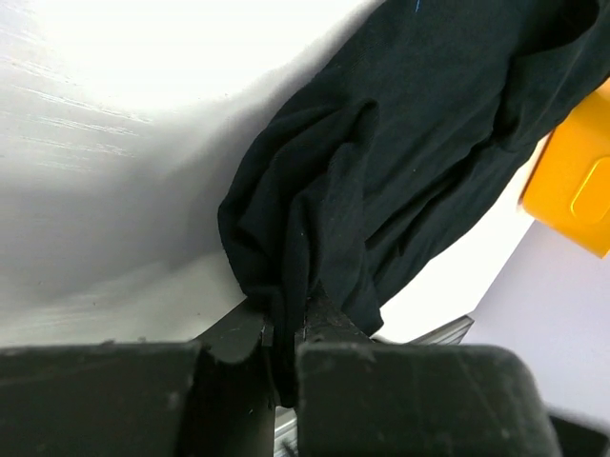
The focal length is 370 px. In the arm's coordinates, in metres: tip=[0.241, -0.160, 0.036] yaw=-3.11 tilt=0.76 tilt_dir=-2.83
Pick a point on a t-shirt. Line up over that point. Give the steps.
T-shirt: at (410, 144)
Going straight down, the gripper lands at: (248, 237)
Error right in the image ≈ 0.096 m
Error up in the image ≈ 0.018 m
Image right, in the arm's axes = (cos(yaw), sin(yaw)) = (cos(-3.11), sin(-3.11)) = (-1.000, -0.032)
Image up, in the arm's axes = (-sin(yaw), cos(yaw)) = (0.032, -1.000)
Move = error right * image right + error up * image up = 0.096 * (-1.000, -0.032) + 0.018 * (0.032, -1.000) = (-0.095, -0.021) m
Goal = tip + move = (0.241, -0.160) + (-0.095, -0.021) = (0.146, -0.181) m
Distance to move = sqrt((-0.095)^2 + (-0.021)^2) = 0.097 m
Lined up before moving (within 0.02 m)? 0.097 >= 0.02, so no
